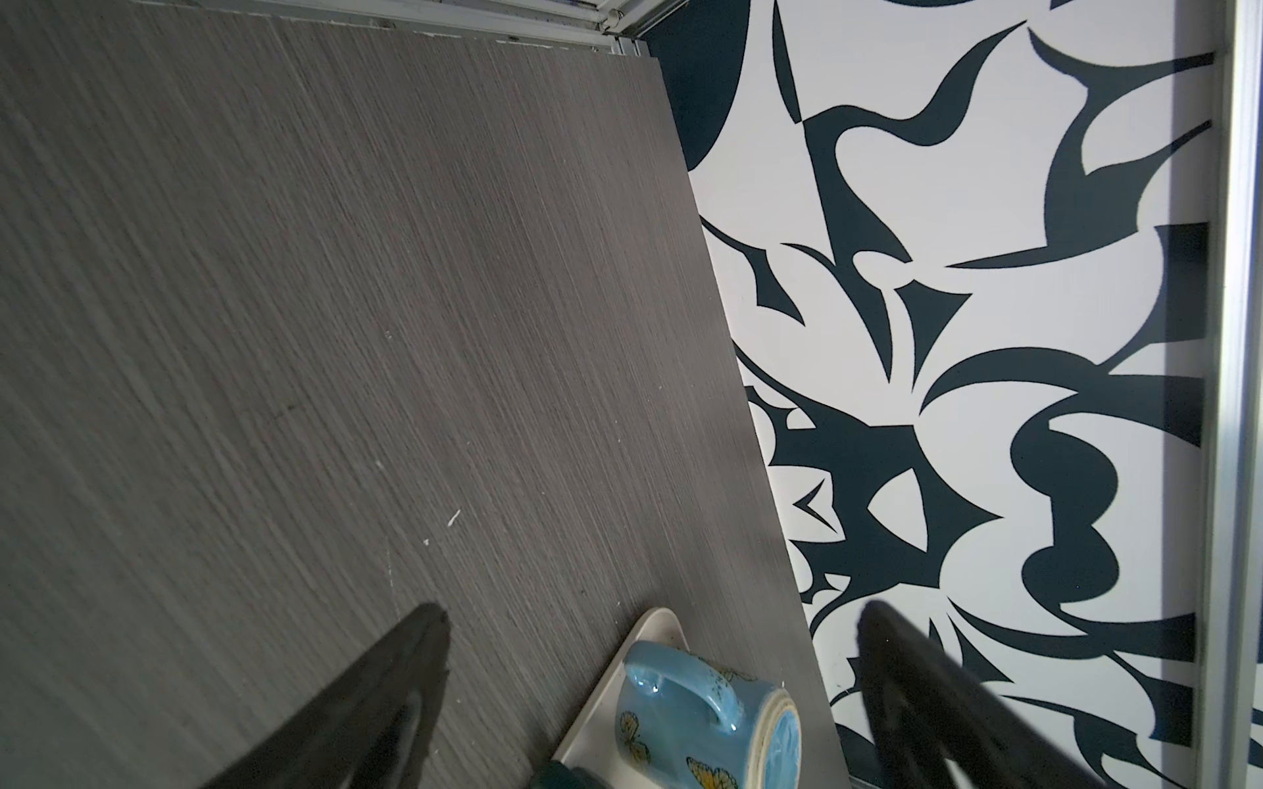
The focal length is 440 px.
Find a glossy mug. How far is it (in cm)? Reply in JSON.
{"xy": [704, 724], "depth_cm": 30.0}
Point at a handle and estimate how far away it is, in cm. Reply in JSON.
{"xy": [651, 661], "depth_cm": 30.9}
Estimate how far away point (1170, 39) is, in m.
0.30
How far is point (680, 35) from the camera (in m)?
0.47
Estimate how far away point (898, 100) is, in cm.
39.7
